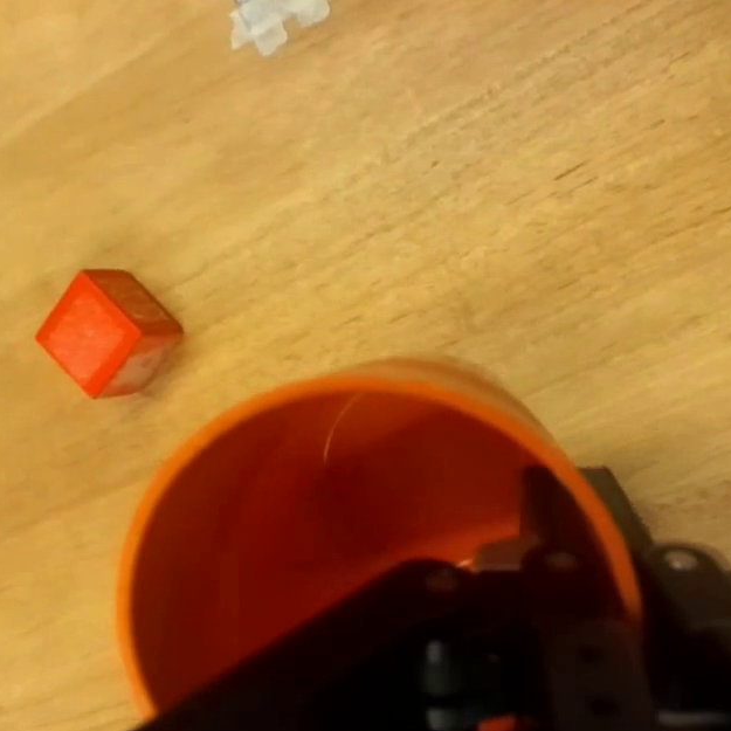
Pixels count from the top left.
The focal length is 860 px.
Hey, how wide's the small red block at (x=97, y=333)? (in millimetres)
Around 47 mm, I'd say.
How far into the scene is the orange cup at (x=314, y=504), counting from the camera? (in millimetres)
About 197 mm.
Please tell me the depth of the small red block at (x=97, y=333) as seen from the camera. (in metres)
0.327 m, roughly.
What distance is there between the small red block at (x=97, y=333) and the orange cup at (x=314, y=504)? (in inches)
Looks like 6.7 in.
